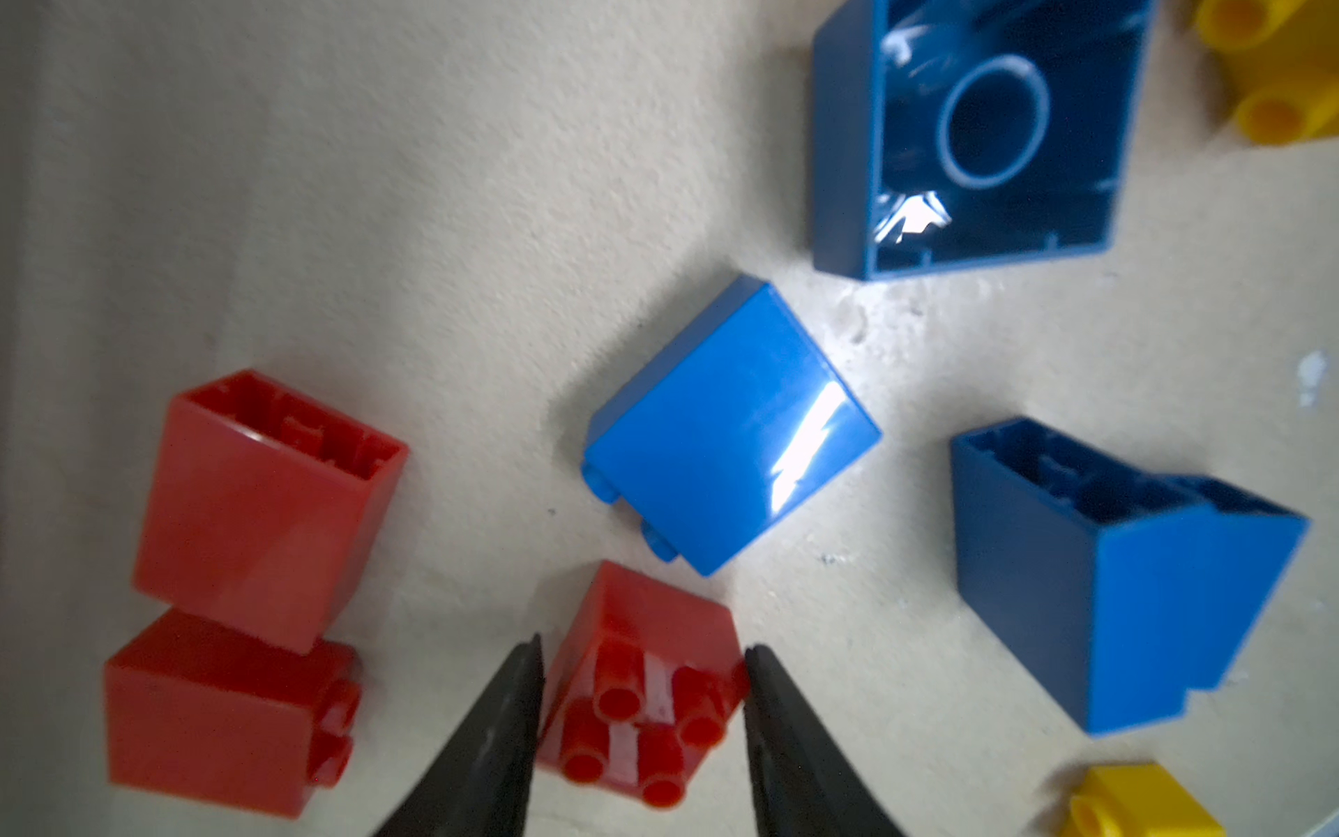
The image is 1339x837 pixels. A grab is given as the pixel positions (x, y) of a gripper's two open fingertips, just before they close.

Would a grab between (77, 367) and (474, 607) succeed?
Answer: Yes

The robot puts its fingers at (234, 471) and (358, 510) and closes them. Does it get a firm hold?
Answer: No

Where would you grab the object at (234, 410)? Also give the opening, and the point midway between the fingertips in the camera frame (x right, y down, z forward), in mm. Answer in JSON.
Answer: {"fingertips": [[143, 435], [431, 560]], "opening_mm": 55, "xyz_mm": [-68, 17, 90]}

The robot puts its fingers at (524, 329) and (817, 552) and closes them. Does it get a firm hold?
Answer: Yes

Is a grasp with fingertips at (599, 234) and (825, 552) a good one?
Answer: Yes

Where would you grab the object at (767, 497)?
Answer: [[610, 307], [796, 525]]

